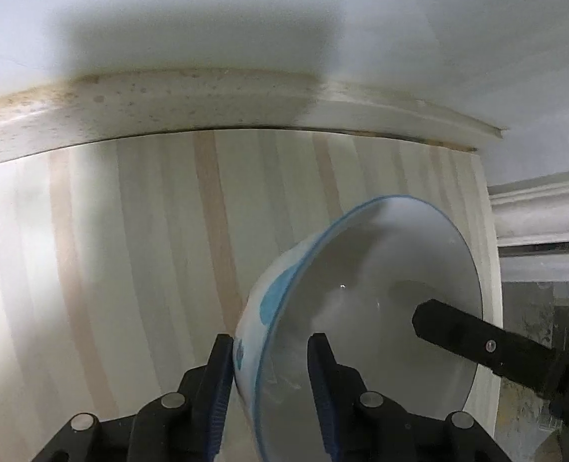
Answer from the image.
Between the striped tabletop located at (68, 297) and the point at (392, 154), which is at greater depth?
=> the point at (392, 154)
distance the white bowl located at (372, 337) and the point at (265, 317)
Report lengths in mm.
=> approx. 92 mm
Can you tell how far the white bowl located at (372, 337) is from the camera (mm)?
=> approx. 157 mm
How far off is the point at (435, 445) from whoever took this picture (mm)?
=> approx. 58 mm
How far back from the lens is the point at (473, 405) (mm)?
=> approx. 315 mm
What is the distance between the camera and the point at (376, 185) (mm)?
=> approx. 264 mm
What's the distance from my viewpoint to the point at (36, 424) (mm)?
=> approx. 112 mm
